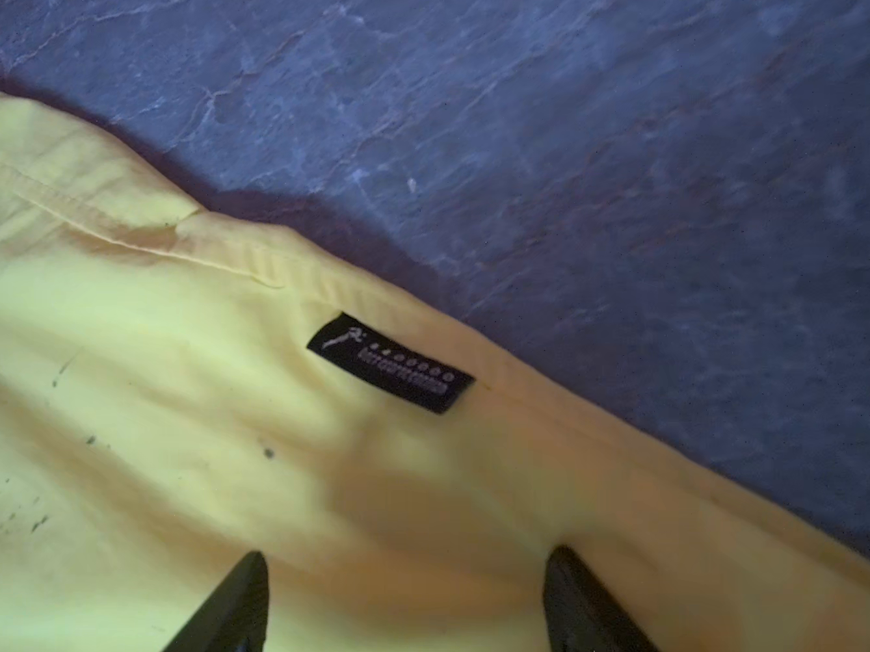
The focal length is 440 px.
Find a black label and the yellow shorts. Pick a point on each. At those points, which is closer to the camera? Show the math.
Black label: pixel (389, 363), depth ~ 10.7 cm
Yellow shorts: pixel (123, 422), depth ~ 13.1 cm
Comparison: 10.7 < 13.1
Closer to the camera: black label
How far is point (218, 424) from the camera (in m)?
0.123
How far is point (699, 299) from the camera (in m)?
0.095
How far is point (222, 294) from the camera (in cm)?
12.5
